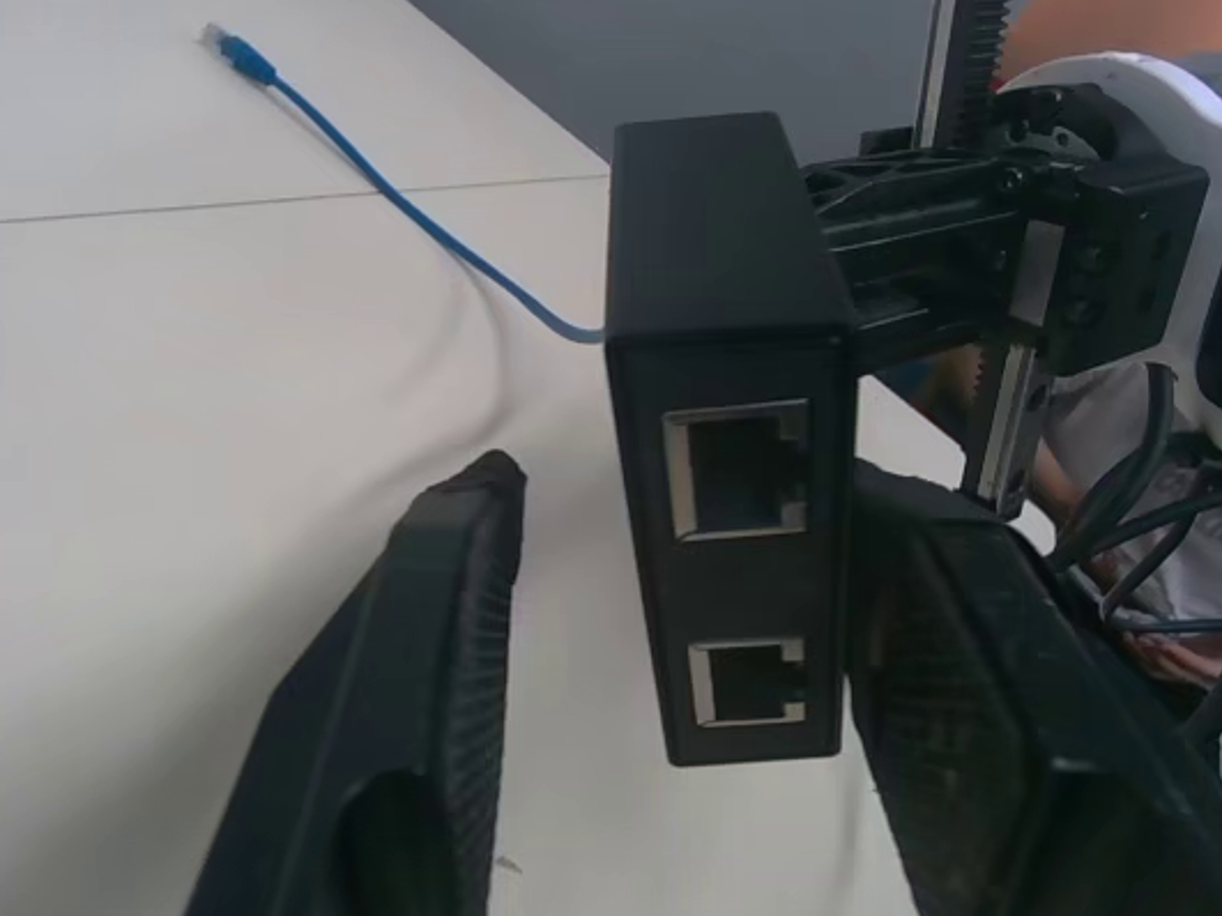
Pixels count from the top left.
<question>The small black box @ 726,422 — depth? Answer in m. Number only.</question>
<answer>0.080</answer>
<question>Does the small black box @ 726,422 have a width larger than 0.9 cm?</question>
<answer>Yes</answer>
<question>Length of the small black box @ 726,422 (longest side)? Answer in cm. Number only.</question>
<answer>7.7</answer>
